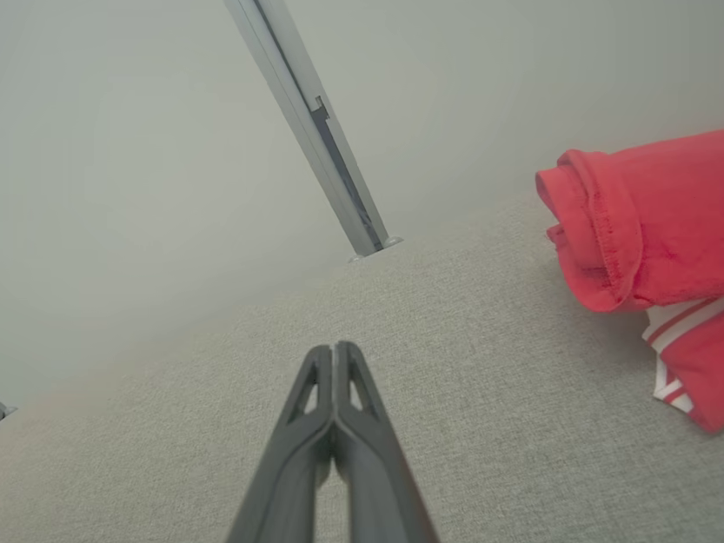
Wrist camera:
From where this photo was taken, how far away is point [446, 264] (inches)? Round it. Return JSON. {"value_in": 15}
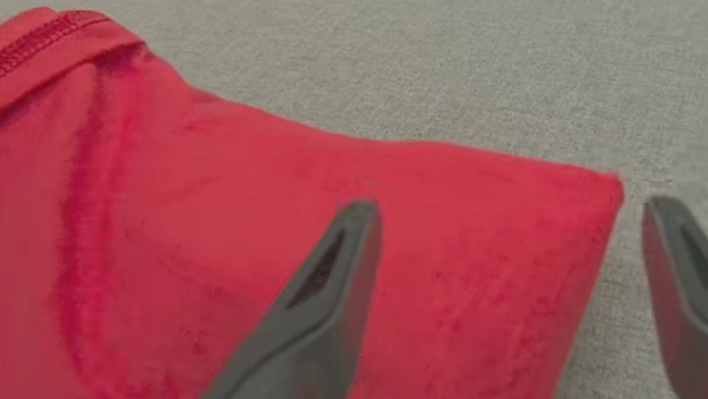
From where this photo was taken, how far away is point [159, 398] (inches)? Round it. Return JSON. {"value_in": 6}
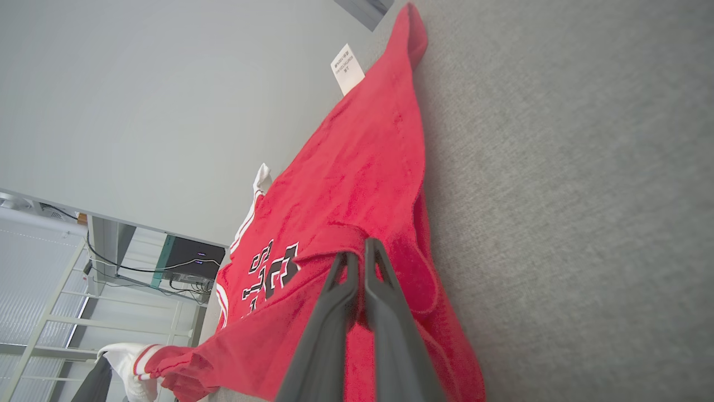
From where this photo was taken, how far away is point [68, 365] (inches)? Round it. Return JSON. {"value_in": 73}
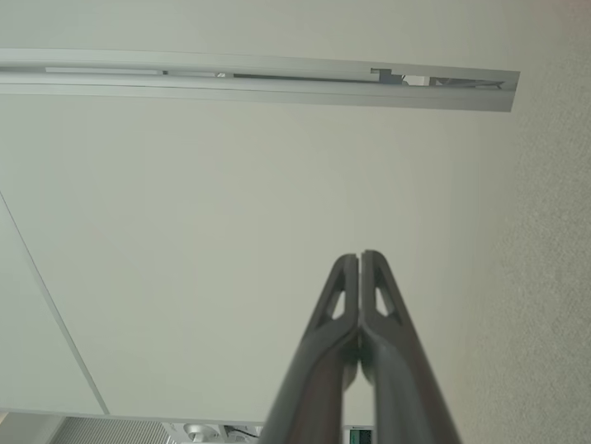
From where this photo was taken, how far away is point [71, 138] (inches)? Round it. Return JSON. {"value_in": 33}
